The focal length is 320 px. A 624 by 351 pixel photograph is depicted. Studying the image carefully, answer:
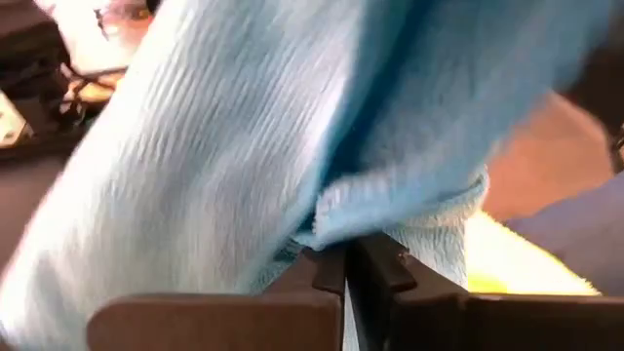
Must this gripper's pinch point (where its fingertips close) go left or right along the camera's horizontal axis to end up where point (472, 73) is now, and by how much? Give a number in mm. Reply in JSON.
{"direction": "right", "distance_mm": 30}

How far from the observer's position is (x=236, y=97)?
8.5 centimetres

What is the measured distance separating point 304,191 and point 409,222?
0.03m

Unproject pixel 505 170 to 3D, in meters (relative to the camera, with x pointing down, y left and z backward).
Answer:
(-0.038, -0.861, -1.413)

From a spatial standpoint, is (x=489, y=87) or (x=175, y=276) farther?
(x=175, y=276)

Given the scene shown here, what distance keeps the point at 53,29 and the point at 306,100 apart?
0.38 m

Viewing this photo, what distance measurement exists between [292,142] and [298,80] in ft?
0.06

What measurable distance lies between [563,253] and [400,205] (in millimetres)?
639

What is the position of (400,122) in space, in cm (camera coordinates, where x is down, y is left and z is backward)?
(-1.6, -2.4, -9.0)

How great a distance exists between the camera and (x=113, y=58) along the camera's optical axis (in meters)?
0.51

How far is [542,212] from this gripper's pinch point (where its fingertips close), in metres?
0.67

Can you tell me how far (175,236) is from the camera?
100mm

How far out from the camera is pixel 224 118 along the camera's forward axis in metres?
0.09

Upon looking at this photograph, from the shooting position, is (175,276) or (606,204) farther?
(606,204)

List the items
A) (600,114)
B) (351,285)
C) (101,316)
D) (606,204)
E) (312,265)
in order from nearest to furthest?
(101,316)
(312,265)
(351,285)
(606,204)
(600,114)

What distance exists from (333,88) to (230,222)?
5.0cm

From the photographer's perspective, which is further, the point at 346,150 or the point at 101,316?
the point at 346,150

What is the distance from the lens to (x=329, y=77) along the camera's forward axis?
0.08 meters

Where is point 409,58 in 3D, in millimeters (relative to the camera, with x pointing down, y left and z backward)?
(-32, -25, -85)

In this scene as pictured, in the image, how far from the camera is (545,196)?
4.310 ft

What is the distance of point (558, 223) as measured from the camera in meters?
0.57

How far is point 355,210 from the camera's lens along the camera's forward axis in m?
0.09

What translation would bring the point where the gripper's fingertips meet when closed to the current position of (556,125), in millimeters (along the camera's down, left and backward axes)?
(-296, -1243, -1511)

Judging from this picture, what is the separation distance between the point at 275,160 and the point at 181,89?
0.03 m

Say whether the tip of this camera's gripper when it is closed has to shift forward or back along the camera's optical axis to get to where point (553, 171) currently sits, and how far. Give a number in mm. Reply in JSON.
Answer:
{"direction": "forward", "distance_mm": 1296}

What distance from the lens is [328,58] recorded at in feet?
0.27

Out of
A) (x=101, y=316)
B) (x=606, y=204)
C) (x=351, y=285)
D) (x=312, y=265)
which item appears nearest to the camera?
(x=101, y=316)
